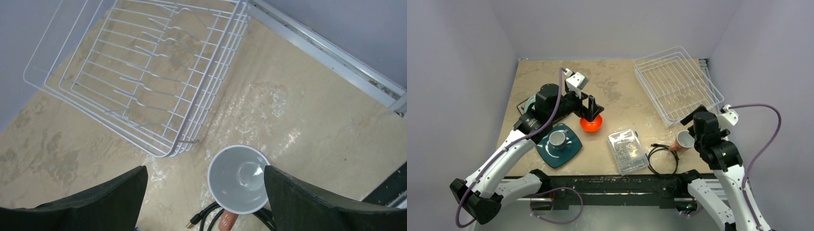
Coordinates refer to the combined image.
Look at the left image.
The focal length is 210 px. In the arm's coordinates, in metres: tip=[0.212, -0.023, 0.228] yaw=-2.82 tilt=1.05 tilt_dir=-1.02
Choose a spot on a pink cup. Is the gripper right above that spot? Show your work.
Pink cup: pixel (238, 179)
Spot straight below the gripper: (254, 173)
Gap right in the image ≈ -0.024 m
Gap up in the image ≈ -0.010 m
Image right, in the arm's axes = (cos(yaw), sin(yaw)) = (cos(-2.82), sin(-2.82)) = (-0.949, -0.316)
Image up, in the arm's axes = (-sin(yaw), cos(yaw)) = (0.316, -0.949)
Move = gap right × image right + gap up × image up = -0.024 × (-0.949, -0.316) + (-0.010) × (0.316, -0.949) = (0.020, 0.017) m
Target = tip + move = (0.212, -0.023) + (0.020, 0.017) = (0.232, -0.006) m
Distance to move = √(0.020² + 0.017²) = 0.026 m
Lined up (within 0.02 m)? 0.026 ≥ 0.02, so no
